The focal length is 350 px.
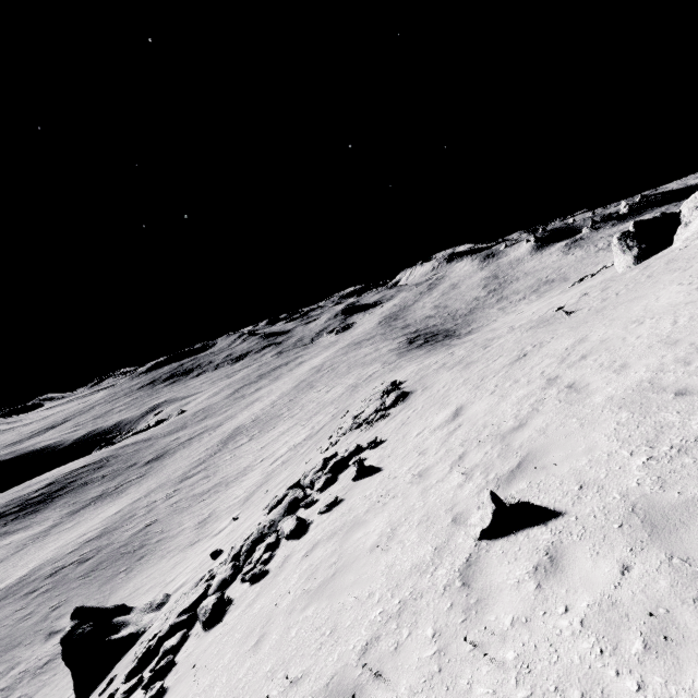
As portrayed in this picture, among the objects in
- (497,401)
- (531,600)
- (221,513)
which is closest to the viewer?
(531,600)

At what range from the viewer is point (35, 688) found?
14.3m

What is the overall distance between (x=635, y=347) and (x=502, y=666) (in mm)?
8379

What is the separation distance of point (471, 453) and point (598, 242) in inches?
3544

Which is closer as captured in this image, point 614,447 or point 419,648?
point 419,648

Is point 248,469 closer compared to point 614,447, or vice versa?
point 614,447

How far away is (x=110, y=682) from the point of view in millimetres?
10523

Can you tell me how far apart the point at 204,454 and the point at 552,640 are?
45730mm

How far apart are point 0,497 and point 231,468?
54.2m

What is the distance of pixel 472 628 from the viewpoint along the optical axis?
388 cm

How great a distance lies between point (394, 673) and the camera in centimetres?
396

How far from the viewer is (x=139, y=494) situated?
123 feet

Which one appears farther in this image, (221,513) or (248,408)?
(248,408)

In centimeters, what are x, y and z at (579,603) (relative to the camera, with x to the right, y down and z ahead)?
(227, 250, 343)

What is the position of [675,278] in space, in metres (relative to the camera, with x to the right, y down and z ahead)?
(11.97, -2.58, 12.79)

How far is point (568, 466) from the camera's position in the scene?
18.1 ft

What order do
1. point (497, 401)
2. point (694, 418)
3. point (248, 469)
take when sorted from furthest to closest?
point (248, 469)
point (497, 401)
point (694, 418)

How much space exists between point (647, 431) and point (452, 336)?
42972 millimetres

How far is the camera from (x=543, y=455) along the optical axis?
6.22 meters

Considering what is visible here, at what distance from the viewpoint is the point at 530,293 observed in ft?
207

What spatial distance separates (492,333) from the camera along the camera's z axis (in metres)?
30.7

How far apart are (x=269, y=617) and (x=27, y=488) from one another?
74.6 m

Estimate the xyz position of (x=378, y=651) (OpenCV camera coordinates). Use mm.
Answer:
(376, 3791, 4371)
